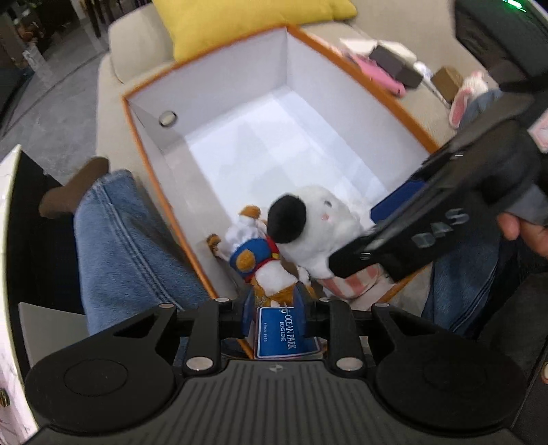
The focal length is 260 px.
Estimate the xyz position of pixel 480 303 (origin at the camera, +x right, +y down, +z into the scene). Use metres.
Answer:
(0.228, 0.077, 0.210)

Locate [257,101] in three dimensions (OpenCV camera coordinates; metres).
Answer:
(-0.027, -0.180, 0.311)

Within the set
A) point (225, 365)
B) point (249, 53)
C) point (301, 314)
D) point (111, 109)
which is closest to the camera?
point (225, 365)

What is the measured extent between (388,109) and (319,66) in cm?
10.2

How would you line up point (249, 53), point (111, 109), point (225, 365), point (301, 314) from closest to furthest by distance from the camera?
point (225, 365), point (301, 314), point (249, 53), point (111, 109)

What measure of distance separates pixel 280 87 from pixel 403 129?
0.201 m

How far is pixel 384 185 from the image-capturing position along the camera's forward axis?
259mm

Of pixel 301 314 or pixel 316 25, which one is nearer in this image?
pixel 301 314

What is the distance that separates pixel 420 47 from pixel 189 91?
1.460ft

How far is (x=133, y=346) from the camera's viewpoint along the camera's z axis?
62 millimetres

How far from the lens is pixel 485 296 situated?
8.21 inches

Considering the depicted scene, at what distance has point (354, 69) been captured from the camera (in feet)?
0.655

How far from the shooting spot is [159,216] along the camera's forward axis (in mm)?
263

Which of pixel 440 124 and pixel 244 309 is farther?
pixel 440 124

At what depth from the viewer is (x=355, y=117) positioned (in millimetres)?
243

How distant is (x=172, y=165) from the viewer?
28.4 cm

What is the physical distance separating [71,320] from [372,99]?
2.562 ft

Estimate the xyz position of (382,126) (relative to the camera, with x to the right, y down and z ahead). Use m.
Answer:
(0.102, -0.104, 0.216)

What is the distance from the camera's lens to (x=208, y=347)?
0.069 meters

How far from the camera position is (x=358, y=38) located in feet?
1.256

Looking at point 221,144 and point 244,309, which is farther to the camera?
point 221,144

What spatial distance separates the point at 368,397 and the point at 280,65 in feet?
1.178
